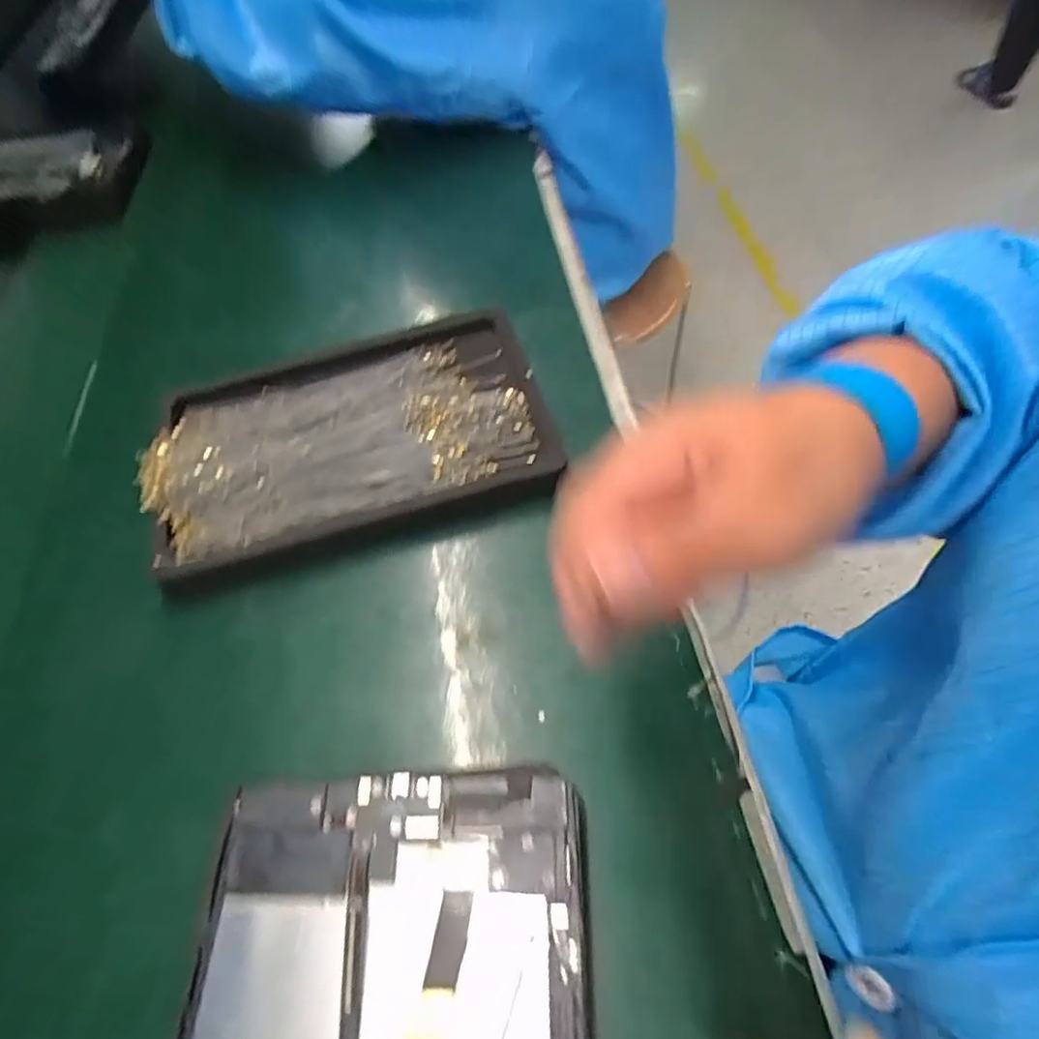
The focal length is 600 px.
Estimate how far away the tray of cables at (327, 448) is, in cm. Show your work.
Edge pixels: (138, 499), (539, 389)
Actual size ≈ 27.3 cm
Size in pixels = sqrt((539 - 138)^2 + (499 - 389)^2) = 416 px
Depth = focal length * actual size / size in pixels = 600 * 27.3 / 416 = 39.4 cm
